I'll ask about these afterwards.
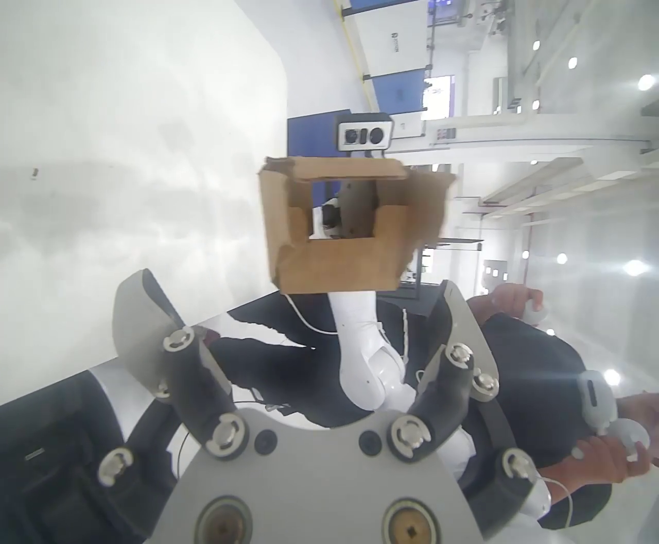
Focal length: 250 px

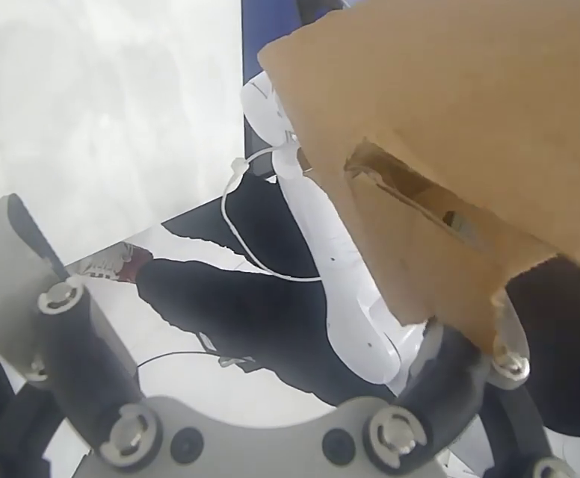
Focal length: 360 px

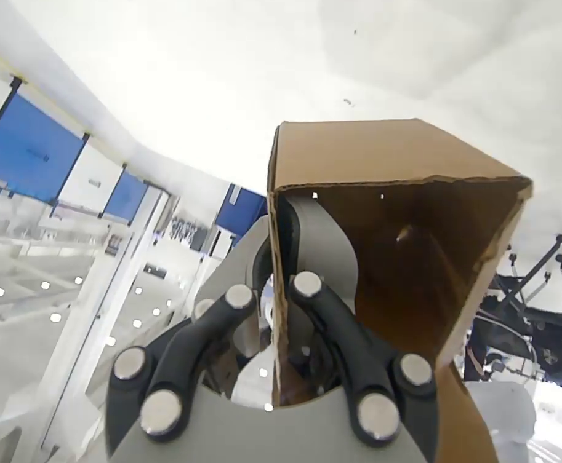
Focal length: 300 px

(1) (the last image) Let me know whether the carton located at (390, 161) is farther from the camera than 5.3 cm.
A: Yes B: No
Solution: A: Yes
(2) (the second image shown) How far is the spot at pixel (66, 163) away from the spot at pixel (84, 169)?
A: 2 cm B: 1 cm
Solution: A: 2 cm
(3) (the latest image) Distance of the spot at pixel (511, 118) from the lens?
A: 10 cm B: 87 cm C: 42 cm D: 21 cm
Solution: D: 21 cm
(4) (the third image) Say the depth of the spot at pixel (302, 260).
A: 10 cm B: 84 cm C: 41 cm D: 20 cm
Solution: A: 10 cm
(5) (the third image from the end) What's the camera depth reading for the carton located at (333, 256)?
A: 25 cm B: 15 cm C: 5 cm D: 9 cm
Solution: B: 15 cm
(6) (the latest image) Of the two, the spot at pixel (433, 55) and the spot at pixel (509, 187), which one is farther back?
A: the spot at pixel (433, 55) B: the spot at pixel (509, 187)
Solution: A: the spot at pixel (433, 55)
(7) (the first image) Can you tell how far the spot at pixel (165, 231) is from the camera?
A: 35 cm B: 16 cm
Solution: A: 35 cm
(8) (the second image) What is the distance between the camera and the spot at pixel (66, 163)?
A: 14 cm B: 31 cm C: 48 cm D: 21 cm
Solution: B: 31 cm
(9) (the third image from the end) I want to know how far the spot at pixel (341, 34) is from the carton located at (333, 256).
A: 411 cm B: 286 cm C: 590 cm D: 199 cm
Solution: A: 411 cm
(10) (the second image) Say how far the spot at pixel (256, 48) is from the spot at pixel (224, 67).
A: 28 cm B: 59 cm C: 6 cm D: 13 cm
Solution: D: 13 cm
